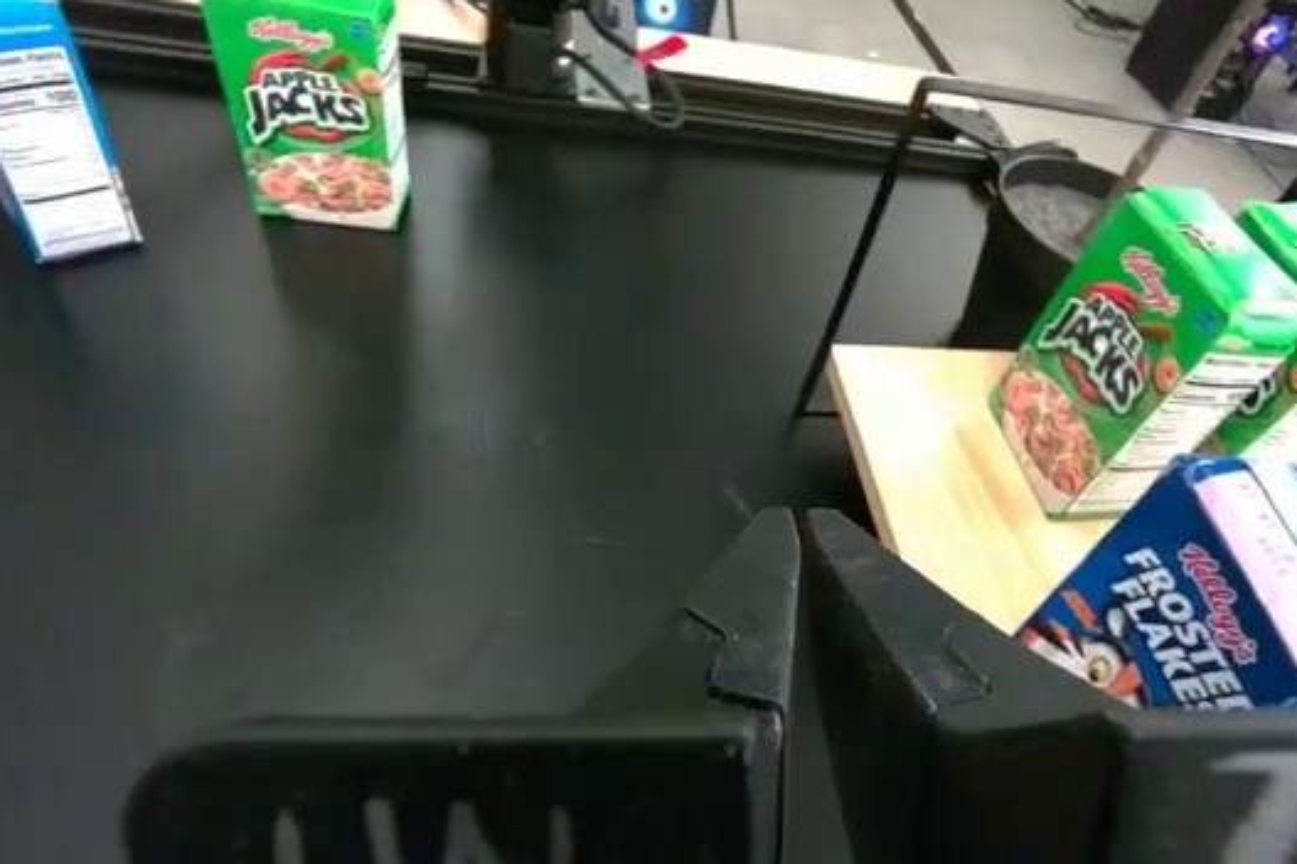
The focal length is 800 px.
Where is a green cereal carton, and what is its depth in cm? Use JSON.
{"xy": [1177, 313], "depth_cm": 28.4}
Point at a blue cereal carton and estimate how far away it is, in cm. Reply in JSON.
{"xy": [1221, 614], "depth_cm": 19.1}
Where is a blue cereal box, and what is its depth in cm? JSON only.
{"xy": [30, 112], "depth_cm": 34.2}
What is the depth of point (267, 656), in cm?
28.5
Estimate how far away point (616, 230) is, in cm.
49.6
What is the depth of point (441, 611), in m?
0.310
